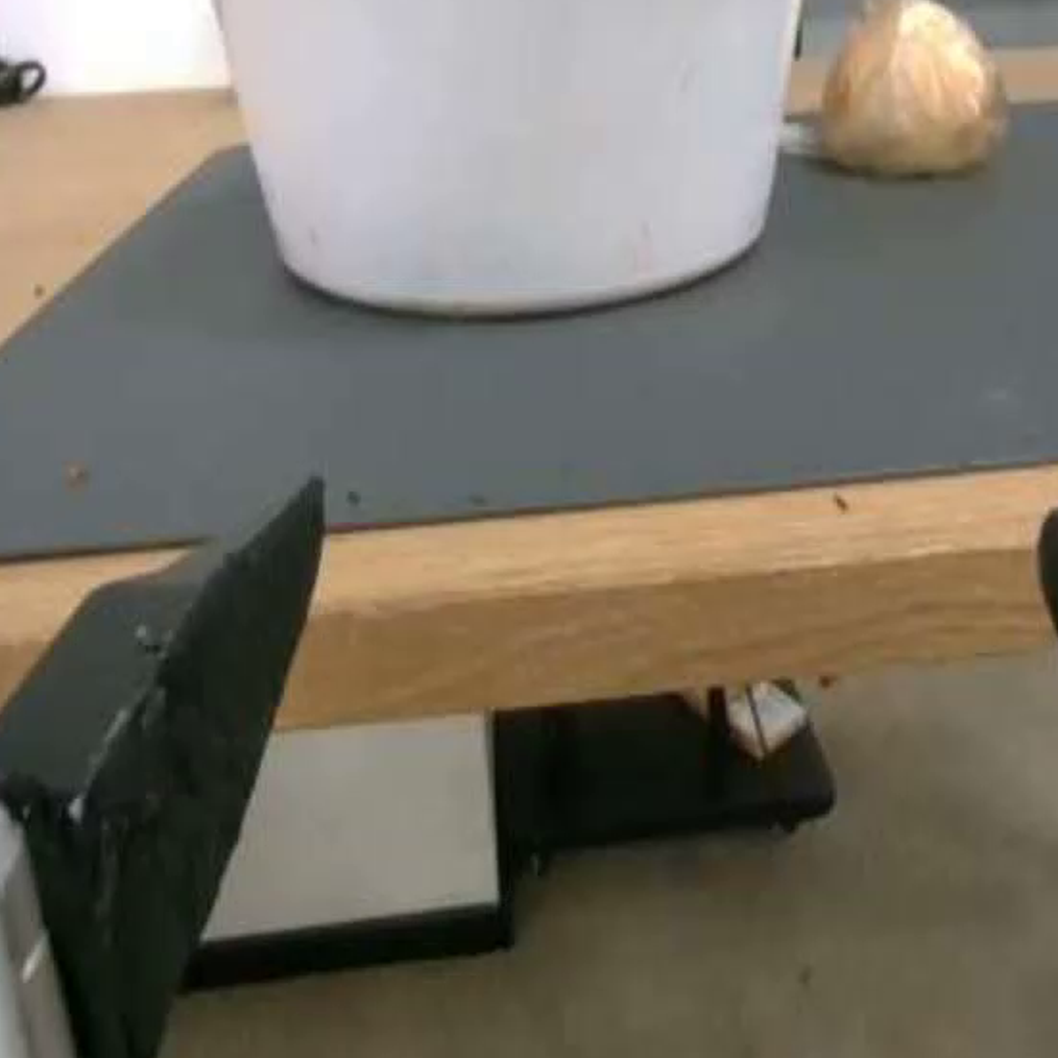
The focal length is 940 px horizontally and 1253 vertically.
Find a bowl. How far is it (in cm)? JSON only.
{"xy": [504, 87], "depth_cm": 27.1}
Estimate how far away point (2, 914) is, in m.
0.072
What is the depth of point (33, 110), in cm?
70.9
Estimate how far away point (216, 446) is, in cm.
24.4
